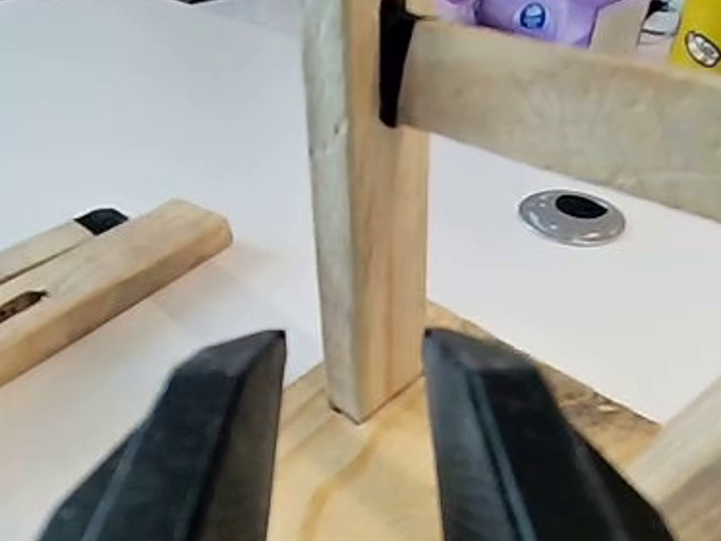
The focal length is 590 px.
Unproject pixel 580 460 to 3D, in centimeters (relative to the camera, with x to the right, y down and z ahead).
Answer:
(2.5, 2.1, 6.5)

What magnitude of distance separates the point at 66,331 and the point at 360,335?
145 millimetres

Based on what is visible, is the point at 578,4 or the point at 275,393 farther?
the point at 578,4

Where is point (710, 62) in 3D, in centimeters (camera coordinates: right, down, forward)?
(27.0, -15.9, 48.4)

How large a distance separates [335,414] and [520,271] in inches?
5.85

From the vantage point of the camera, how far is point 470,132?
150 mm

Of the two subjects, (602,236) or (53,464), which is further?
(602,236)

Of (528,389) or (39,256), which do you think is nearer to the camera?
(528,389)

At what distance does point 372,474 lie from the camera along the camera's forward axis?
0.575 feet

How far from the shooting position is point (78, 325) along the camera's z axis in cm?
25.3

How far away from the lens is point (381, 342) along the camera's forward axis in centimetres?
18.7

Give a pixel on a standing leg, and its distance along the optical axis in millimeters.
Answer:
(364, 126), 159 millimeters

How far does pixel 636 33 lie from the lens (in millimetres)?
581

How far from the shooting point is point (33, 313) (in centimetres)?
24.4

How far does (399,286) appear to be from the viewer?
0.186 m

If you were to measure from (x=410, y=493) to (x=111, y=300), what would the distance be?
0.166 metres

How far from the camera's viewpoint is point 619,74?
123mm

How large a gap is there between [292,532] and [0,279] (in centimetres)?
19.4
